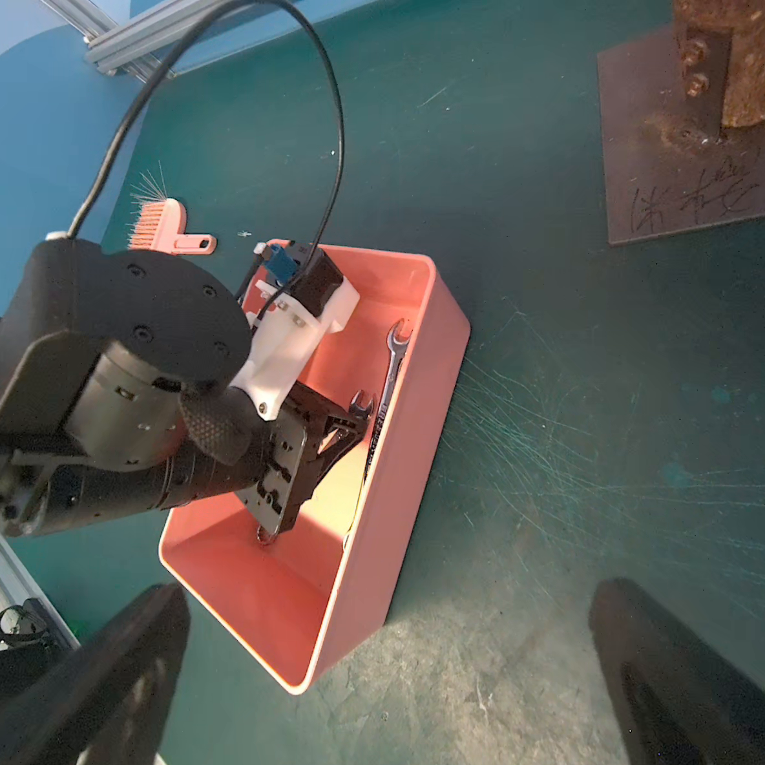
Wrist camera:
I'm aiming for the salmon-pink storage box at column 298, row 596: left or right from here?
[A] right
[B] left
B
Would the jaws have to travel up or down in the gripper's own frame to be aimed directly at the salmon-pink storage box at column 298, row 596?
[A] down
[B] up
A
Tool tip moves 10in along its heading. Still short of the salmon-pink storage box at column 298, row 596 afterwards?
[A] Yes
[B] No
B
